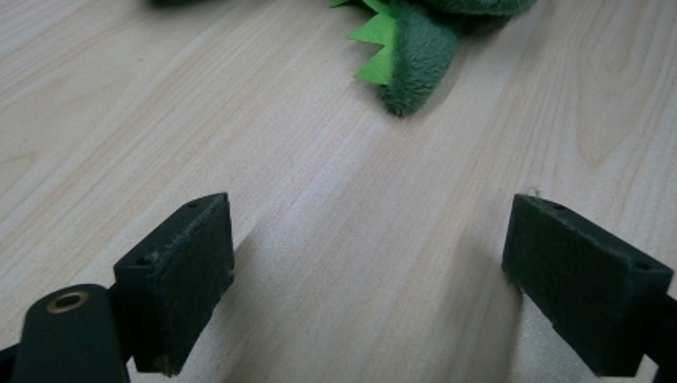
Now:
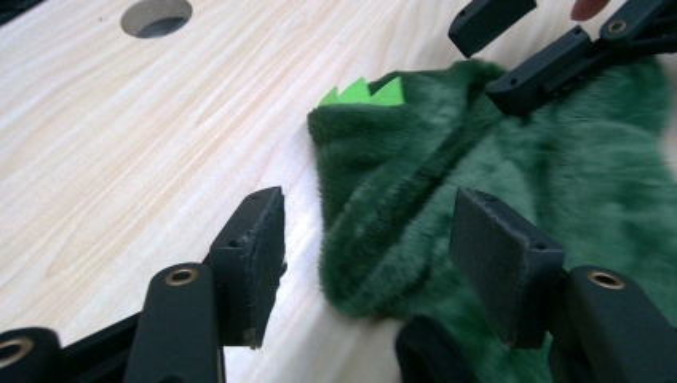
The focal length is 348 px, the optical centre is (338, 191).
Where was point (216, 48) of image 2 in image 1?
out of view
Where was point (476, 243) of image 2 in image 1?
on the gripper
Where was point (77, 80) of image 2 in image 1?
out of view
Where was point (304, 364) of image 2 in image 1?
out of view
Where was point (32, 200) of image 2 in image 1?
out of view
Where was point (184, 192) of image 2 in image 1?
out of view
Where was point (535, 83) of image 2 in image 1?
moved
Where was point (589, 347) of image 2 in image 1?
on the gripper
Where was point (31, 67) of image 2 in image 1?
out of view
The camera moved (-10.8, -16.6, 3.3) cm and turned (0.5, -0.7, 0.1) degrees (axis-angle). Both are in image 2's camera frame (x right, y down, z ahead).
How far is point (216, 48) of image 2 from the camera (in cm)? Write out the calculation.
Same point in image 1: out of view, so can't triangulate
Estimated depth ≈ 22.7 cm
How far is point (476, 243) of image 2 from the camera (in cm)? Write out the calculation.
Same point in image 1: it moves with the camera, so can't triangulate
Estimated depth ≈ 8.9 cm
